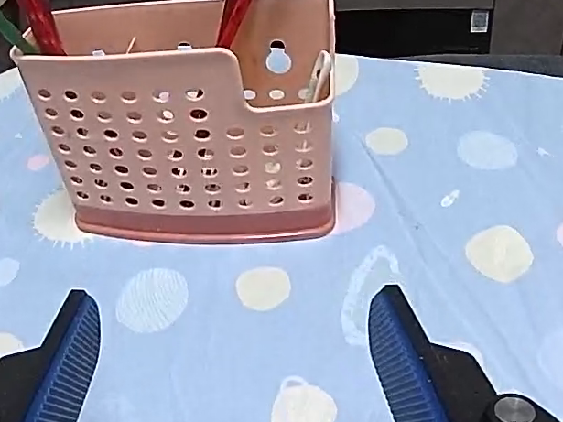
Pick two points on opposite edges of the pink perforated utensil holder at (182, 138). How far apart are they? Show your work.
Actual span ≈ 15.9 cm
Edges: (171, 1), (183, 241)
Apparent span = √((183 - 171)² + (241 - 1)²) = 240 px
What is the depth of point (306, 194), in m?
0.355
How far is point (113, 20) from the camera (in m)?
0.351
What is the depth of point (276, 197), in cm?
35.5
